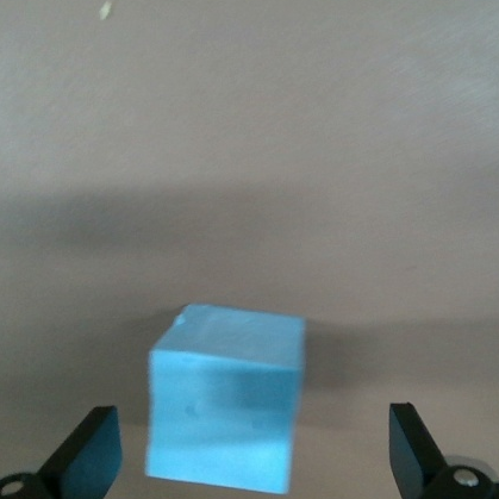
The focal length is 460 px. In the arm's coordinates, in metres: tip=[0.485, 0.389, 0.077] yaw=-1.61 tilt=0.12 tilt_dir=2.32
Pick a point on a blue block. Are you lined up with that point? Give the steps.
Blue block: at (226, 367)
Spot straight below the gripper: (263, 390)
Gap right in the image ~ -0.014 m
Gap up in the image ~ 0.009 m
Image right, in the arm's axes = (cos(yaw), sin(yaw)) = (cos(-1.61), sin(-1.61)) = (-0.039, -0.999)
Image up, in the arm's axes = (-sin(yaw), cos(yaw)) = (0.999, -0.039)
Move = gap right * image right + gap up * image up = -0.014 * (-0.039, -0.999) + 0.009 * (0.999, -0.039) = (0.010, 0.014) m
New position = tip + move = (0.485, 0.389) + (0.010, 0.014) = (0.495, 0.403) m
Distance to move = sqrt(0.010**2 + 0.014**2) = 0.017 m
Lined up (within 0.02 m)? 0.017 < 0.02, so yes
